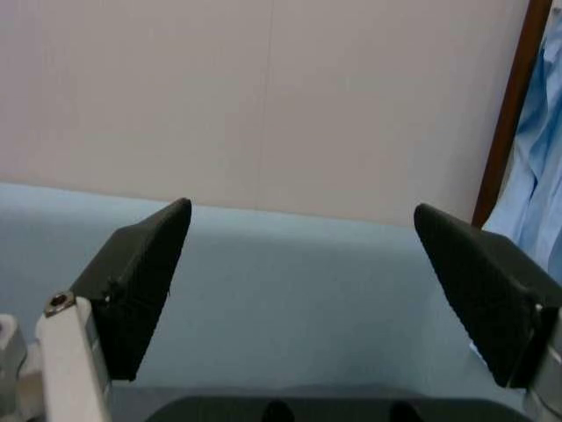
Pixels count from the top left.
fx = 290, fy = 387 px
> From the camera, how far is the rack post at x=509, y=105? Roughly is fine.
840 mm
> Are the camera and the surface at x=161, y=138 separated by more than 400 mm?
yes
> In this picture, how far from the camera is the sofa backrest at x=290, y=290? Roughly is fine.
817 mm
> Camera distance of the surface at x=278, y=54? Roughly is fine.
757 mm
